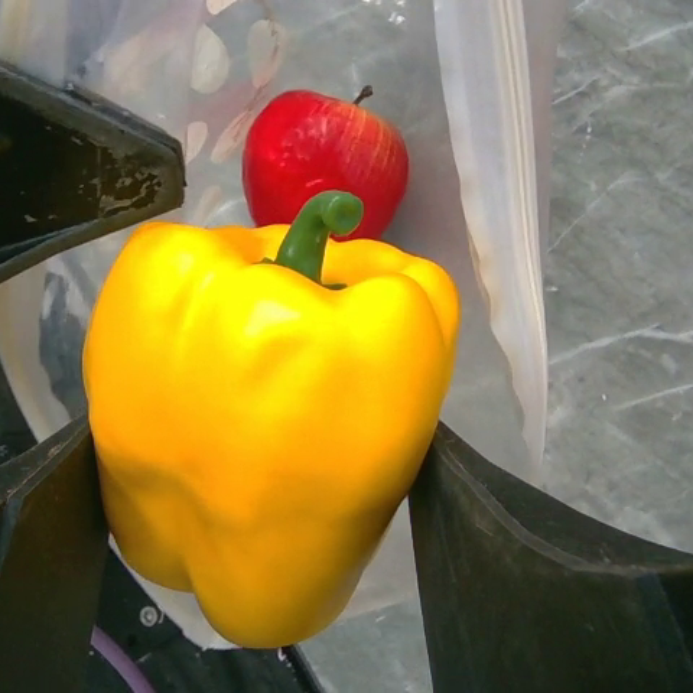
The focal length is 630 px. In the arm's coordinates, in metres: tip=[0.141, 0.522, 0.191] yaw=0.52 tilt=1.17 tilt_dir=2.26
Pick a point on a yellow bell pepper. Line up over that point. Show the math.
Yellow bell pepper: at (272, 419)
Where the gripper would land: (264, 422)
Offset right in the picture ≈ 0.022 m
Offset up in the picture ≈ -0.007 m
Picture right, in the arm's axes = (cos(yaw), sin(yaw)) = (cos(0.52), sin(0.52)) = (0.868, 0.497)
Picture up, in the arm's axes = (-sin(yaw), cos(yaw)) = (-0.497, 0.868)
Move = offset right × picture right + offset up × picture up = 0.022 × (0.868, 0.497) + (-0.007) × (-0.497, 0.868) = (0.023, 0.005) m
New position = tip + move = (0.141, 0.522) + (0.023, 0.005) = (0.164, 0.527) m
Length of the move = √(0.023² + 0.005²) = 0.024 m
Already lined up (within 0.02 m)? 0.024 ≥ 0.02, so no
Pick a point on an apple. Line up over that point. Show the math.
Apple: at (325, 145)
Where the gripper would land: (264, 422)
Offset right in the picture ≈ -0.012 m (measured in the arm's xy plane; from this camera angle, the point appears right of the landing spot)
Offset up in the picture ≈ 0.129 m
Picture right, in the arm's axes = (cos(yaw), sin(yaw)) = (cos(0.52), sin(0.52)) = (0.868, 0.497)
Picture up, in the arm's axes = (-sin(yaw), cos(yaw)) = (-0.497, 0.868)
Move = offset right × picture right + offset up × picture up = -0.012 × (0.868, 0.497) + 0.129 × (-0.497, 0.868) = (-0.075, 0.106) m
New position = tip + move = (0.141, 0.522) + (-0.075, 0.106) = (0.066, 0.628) m
Length of the move = √((-0.075)² + 0.106²) = 0.130 m
Already lined up (within 0.02 m)? 0.130 ≥ 0.02, so no
